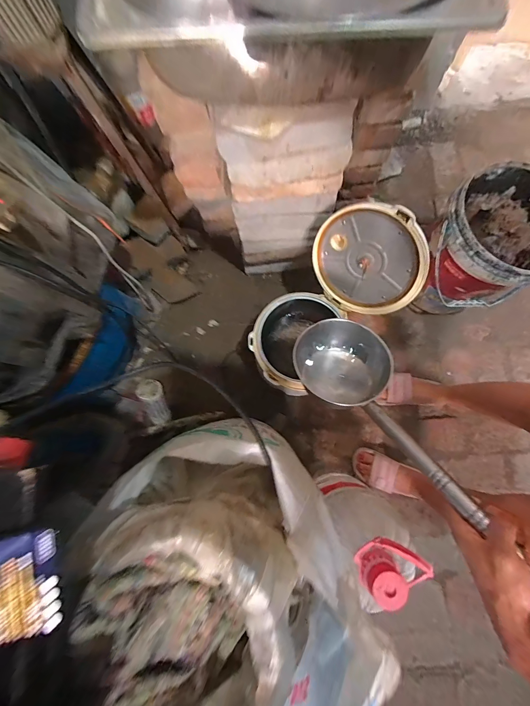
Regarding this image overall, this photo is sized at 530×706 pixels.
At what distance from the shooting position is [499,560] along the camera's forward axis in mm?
294

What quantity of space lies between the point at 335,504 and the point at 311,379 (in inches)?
11.79

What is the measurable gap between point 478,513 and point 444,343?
76.4 centimetres

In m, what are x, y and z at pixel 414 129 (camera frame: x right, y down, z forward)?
(0.564, -0.845, 1.115)

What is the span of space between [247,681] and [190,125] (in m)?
0.869

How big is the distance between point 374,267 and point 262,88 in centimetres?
39.0

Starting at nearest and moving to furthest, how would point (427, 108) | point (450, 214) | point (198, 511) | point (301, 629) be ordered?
point (198, 511) → point (301, 629) → point (450, 214) → point (427, 108)

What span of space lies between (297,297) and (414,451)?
477 millimetres

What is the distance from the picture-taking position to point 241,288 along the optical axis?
1019 mm

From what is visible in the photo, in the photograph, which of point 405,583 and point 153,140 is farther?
point 153,140

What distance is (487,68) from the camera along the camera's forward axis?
3.676ft

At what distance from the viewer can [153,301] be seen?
0.934 metres

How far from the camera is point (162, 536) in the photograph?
255 mm

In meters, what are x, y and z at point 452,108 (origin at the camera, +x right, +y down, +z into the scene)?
(0.706, -0.921, 1.114)

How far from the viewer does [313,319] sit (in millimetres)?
908

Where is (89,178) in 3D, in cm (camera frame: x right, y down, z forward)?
(-55.4, -55.1, 93.1)

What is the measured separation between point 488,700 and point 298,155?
4.932ft

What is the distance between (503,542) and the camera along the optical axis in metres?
0.299

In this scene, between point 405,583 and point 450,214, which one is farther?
point 450,214

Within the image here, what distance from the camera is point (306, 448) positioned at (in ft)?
2.952

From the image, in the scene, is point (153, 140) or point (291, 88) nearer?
point (291, 88)

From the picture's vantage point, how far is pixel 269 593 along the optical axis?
24.8 centimetres

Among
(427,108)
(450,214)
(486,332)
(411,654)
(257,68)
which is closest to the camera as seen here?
(257,68)
